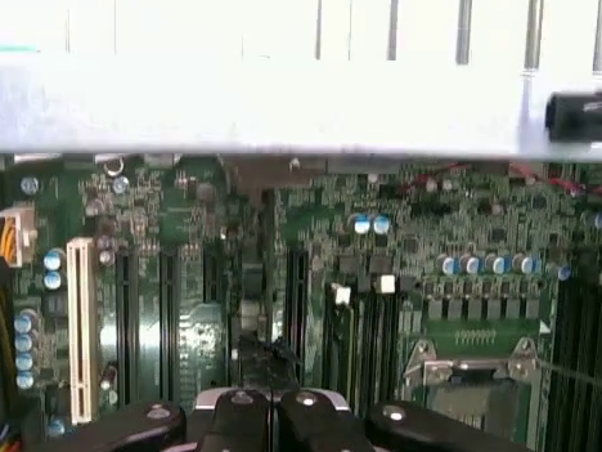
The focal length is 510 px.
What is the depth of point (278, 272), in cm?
24.8
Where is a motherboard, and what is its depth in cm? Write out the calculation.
Position in the image: (403, 278)
Edge pixels: (14, 294), (556, 307)
Span in the image = sqrt((556 - 14)**2 + (307 - 294)**2) = 542 px
True span ~ 27.4 cm
Distance from the camera = focal length * true span / span in the image = 510 * 27.4 / 542 = 25.8 cm
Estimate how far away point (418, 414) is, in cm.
10.0
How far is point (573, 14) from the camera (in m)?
0.27
